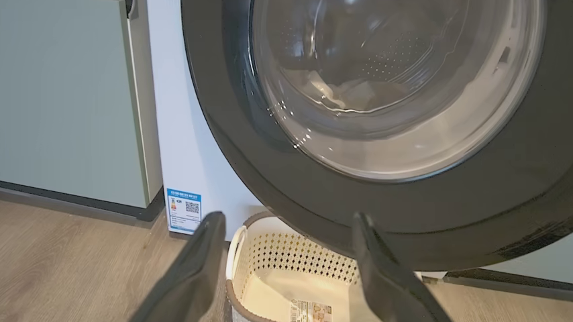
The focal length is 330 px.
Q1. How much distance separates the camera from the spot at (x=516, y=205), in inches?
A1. 11.6 in.

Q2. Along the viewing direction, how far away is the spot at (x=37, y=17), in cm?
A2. 47.1 cm.

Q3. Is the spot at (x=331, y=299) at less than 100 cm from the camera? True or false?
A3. True.

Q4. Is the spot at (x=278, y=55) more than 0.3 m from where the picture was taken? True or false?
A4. True.

